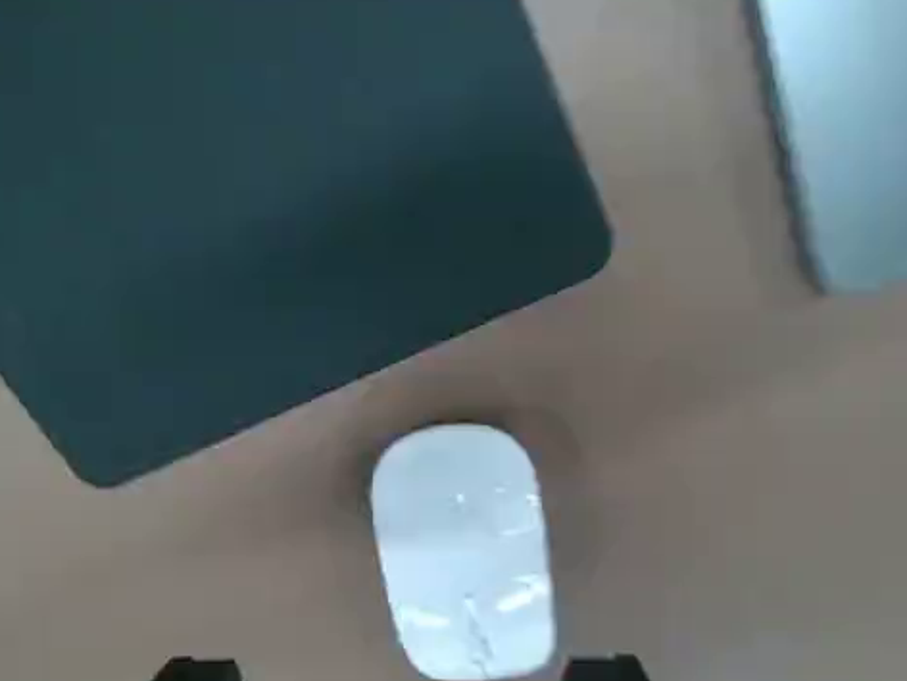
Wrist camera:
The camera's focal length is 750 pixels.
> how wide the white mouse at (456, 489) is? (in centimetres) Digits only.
5.8
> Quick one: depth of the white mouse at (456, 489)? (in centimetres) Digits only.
25.0
